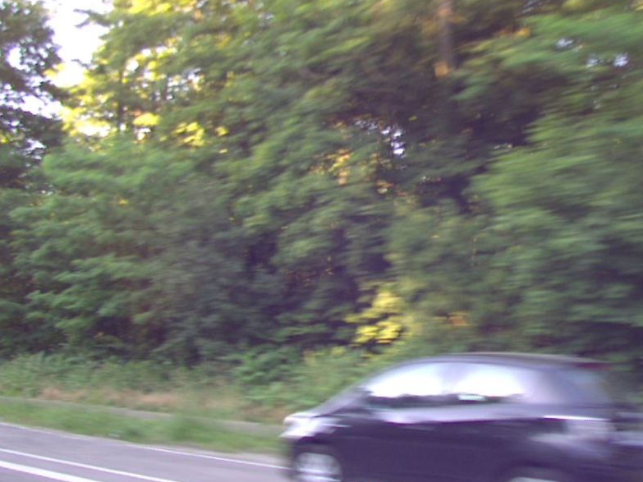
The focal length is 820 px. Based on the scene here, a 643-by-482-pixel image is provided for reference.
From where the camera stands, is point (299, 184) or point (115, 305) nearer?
point (299, 184)

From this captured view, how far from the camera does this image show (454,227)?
19193mm

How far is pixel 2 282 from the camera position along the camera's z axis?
1403 inches

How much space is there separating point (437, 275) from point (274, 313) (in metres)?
7.77

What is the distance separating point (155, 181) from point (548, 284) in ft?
33.1

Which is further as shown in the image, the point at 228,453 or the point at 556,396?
the point at 228,453

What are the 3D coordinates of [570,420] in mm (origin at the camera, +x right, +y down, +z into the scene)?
(1974, 1377, 6225)

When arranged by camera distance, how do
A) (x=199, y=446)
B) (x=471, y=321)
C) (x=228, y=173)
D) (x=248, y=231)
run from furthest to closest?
(x=228, y=173) → (x=248, y=231) → (x=471, y=321) → (x=199, y=446)

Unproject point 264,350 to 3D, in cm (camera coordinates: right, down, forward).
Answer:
(-133, 256, 1978)

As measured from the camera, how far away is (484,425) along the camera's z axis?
6.51m

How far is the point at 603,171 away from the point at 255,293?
1161 cm

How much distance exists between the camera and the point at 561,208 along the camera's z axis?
1577cm

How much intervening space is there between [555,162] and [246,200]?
10.6 metres

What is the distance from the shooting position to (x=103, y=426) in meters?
16.1

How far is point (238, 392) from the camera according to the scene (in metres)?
18.9

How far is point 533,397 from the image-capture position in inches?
253

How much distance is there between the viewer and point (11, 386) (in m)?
26.6

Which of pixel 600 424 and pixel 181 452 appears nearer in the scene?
pixel 600 424

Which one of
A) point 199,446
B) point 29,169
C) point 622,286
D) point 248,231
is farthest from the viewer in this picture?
point 29,169

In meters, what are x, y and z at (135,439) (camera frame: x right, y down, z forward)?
(-3.27, 3.45, 14.73)

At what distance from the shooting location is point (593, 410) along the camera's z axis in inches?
245

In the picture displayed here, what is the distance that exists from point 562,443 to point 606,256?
720cm

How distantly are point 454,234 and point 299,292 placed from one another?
185 inches
